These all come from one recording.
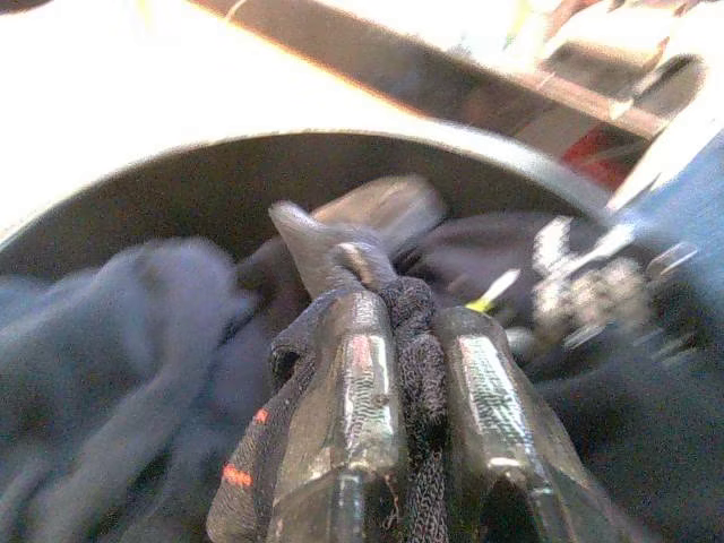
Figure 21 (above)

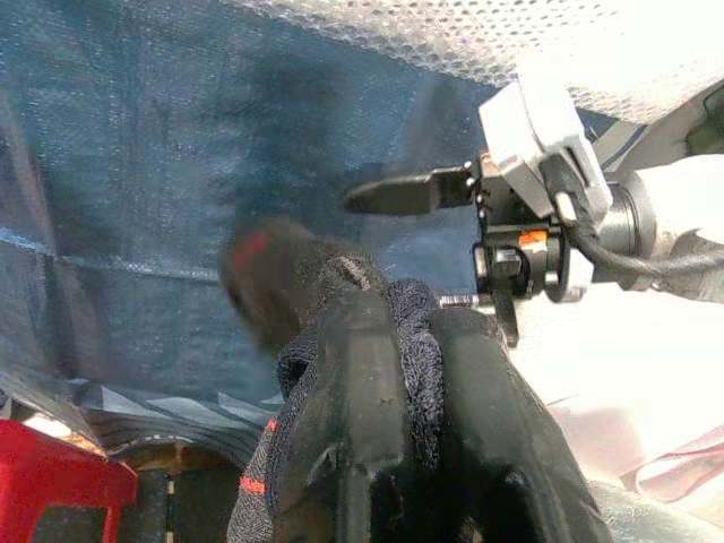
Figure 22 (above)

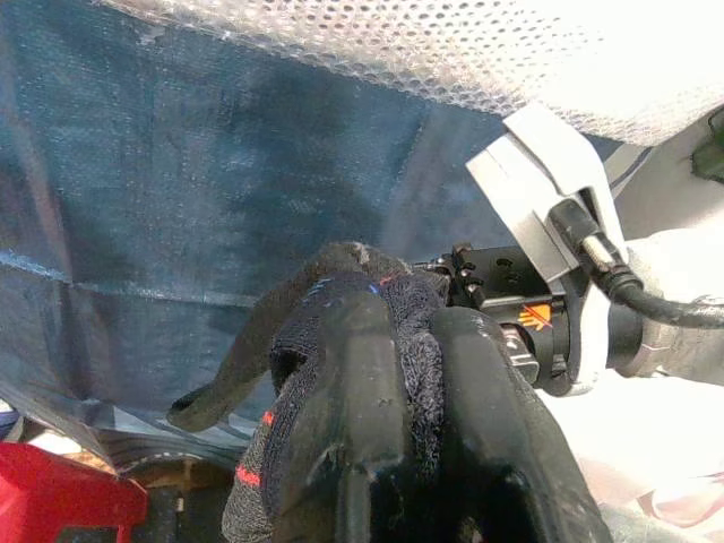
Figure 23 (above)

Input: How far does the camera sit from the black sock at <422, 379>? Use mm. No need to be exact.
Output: 68
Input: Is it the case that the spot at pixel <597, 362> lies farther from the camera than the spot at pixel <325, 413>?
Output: Yes.
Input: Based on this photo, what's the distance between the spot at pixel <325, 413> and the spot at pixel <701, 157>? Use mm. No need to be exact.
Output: 587
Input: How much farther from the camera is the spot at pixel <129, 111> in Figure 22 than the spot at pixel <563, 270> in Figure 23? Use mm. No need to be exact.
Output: 121
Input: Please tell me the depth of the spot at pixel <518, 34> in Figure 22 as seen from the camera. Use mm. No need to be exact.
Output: 255
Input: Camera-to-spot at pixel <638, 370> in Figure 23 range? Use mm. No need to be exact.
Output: 181
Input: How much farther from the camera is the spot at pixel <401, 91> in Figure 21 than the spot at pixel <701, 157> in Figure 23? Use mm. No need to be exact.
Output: 125
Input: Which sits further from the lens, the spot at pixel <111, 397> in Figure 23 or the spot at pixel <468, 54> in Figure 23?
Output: spot at pixel <111, 397> in Figure 23
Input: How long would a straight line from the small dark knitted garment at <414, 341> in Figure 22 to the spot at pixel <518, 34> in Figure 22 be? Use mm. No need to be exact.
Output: 245
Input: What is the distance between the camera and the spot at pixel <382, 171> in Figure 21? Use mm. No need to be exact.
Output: 244
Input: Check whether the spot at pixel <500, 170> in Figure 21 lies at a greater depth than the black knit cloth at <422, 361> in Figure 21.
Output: Yes.
